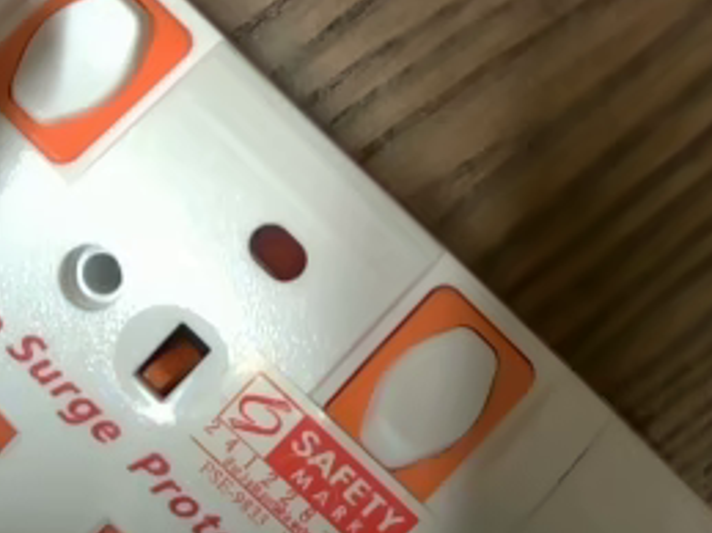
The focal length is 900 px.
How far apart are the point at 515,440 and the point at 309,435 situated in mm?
23

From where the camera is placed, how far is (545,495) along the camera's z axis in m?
0.10

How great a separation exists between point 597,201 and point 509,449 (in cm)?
3.8

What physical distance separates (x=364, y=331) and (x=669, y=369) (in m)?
0.05

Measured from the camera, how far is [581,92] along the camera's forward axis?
0.394ft

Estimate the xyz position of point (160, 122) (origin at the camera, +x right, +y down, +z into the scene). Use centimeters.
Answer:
(-2.2, -1.6, 9.9)

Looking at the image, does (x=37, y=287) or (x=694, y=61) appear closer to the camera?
(x=37, y=287)

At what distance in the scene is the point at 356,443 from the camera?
0.10m

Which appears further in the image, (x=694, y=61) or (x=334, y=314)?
(x=694, y=61)

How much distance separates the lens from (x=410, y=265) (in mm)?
102

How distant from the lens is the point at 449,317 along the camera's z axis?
0.10 m

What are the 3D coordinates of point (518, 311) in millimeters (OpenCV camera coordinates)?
(21, 6, 122)

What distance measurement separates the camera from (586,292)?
0.12 metres

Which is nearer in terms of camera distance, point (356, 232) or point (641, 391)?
point (356, 232)

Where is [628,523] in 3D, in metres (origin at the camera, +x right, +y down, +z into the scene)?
(0.030, 0.029, 0.101)

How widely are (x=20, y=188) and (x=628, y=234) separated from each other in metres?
0.08

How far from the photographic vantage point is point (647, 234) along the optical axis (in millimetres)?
121

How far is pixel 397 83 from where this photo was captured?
0.12m

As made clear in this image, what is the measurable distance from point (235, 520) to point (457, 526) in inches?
0.98

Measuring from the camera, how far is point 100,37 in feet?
0.33
